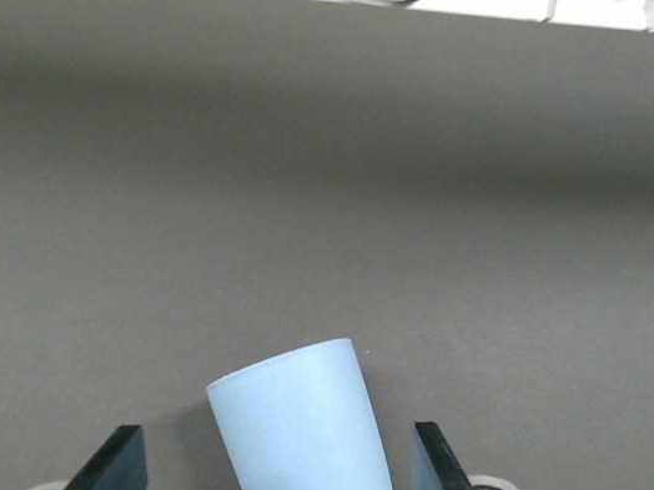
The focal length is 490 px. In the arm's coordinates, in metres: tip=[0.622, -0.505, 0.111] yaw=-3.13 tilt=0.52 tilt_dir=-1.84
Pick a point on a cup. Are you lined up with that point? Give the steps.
Cup: at (307, 456)
Going straight down, the gripper lands at: (271, 462)
Error right in the picture ~ 0.015 m
Error up in the picture ~ 0.002 m
Picture right, in the arm's axes = (cos(yaw), sin(yaw)) = (cos(-3.13), sin(-3.13)) = (-1.000, -0.012)
Picture up, in the arm's axes = (-sin(yaw), cos(yaw)) = (0.012, -1.000)
Move = error right * picture right + error up * picture up = 0.015 * (-1.000, -0.012) + 0.002 * (0.012, -1.000) = (-0.015, -0.002) m
New position = tip + move = (0.622, -0.505) + (-0.015, -0.002) = (0.607, -0.507) m
Distance to move = sqrt((-0.015)**2 + (-0.002)**2) = 0.015 m
Lined up (within 0.02 m)? 0.015 < 0.02, so yes
